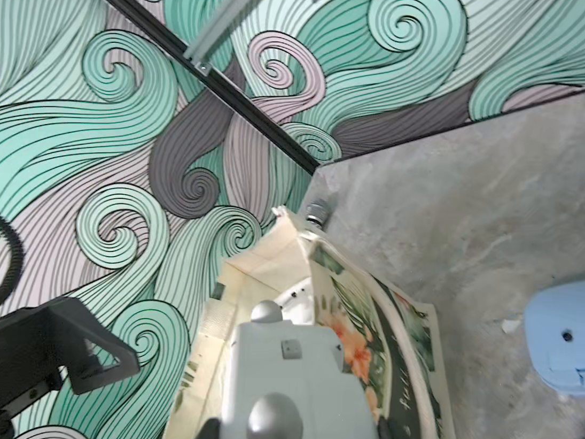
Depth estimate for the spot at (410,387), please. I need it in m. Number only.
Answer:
0.327
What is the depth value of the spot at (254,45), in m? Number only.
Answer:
0.726
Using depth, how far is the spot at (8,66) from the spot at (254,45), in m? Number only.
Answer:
0.431
